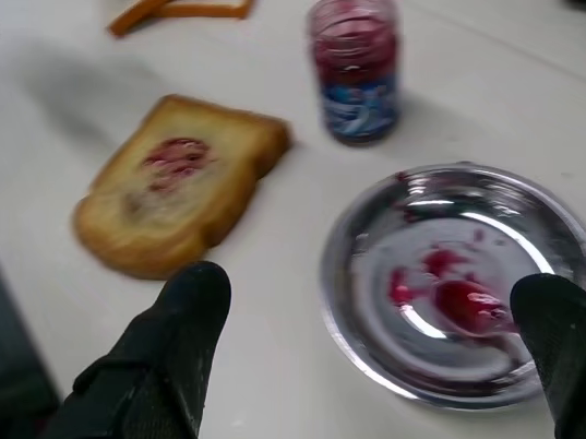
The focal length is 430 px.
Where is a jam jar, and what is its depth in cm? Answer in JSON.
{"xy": [351, 32], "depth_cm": 25.1}
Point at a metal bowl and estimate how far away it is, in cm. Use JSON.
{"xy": [504, 229], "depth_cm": 25.8}
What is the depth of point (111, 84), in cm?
39.5
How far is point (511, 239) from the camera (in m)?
0.255
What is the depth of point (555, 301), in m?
0.086
